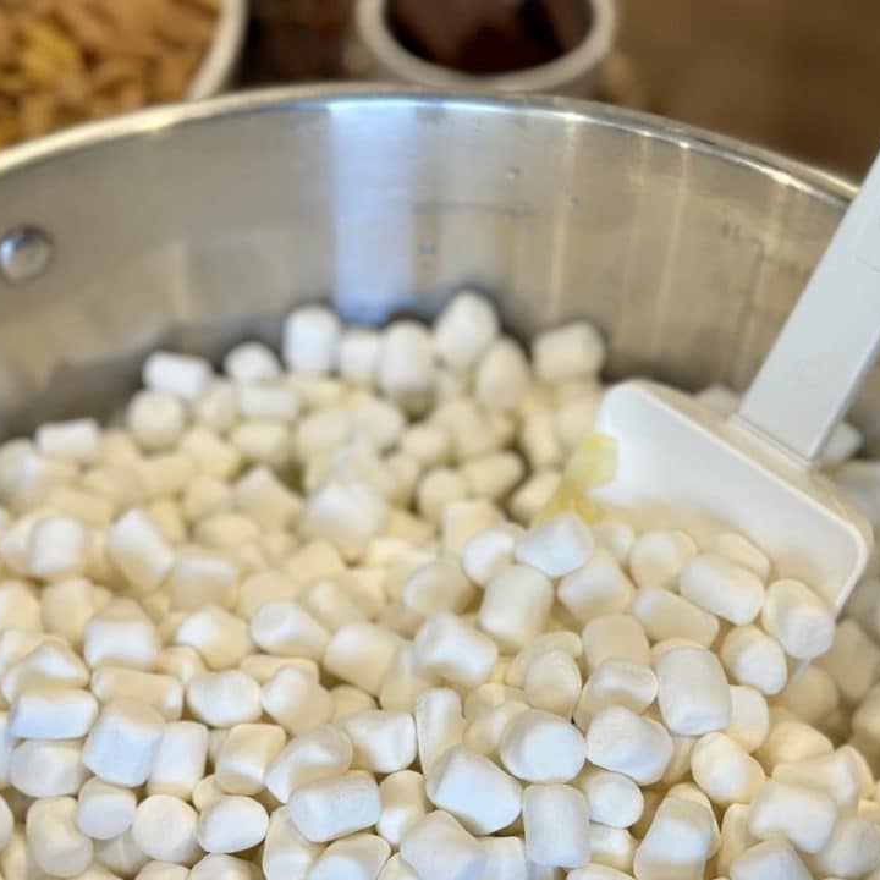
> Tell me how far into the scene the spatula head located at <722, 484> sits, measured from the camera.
Approx. 0.380 m
